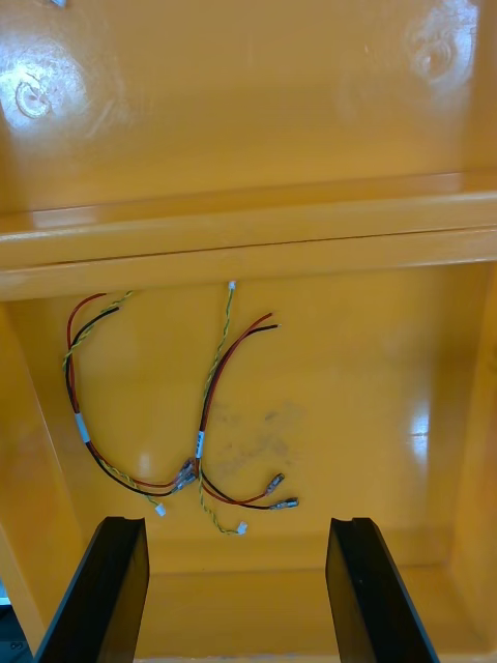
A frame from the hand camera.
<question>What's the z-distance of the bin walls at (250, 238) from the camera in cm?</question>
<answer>About 17.4 centimeters.</answer>
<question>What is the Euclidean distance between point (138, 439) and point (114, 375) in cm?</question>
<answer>approx 5.3 centimeters</answer>
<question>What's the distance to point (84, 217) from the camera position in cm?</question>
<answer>19.8 centimeters or so.</answer>
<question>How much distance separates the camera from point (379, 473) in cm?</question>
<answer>It's about 30.2 centimeters away.</answer>
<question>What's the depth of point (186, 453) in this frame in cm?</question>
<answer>About 29.6 centimeters.</answer>
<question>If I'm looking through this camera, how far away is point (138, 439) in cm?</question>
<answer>Looks like 29.2 centimeters.</answer>
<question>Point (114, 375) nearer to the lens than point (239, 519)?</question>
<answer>Yep.</answer>
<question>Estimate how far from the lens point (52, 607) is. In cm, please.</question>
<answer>The depth is 28.7 centimeters.</answer>
